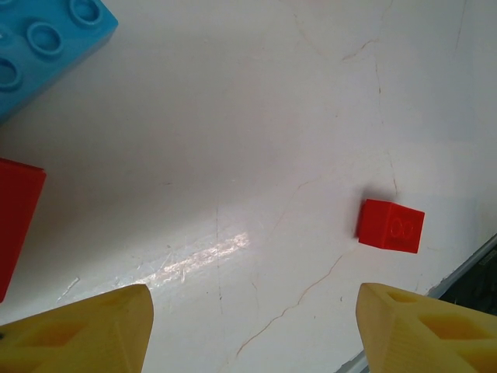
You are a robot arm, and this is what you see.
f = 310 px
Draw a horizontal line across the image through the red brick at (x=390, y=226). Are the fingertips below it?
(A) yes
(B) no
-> A
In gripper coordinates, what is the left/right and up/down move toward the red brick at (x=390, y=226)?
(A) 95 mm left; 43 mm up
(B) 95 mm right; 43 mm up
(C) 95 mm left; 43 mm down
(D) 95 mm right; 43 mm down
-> D
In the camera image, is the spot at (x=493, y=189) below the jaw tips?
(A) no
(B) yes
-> A
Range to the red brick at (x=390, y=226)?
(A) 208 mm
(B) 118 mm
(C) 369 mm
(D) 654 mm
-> A
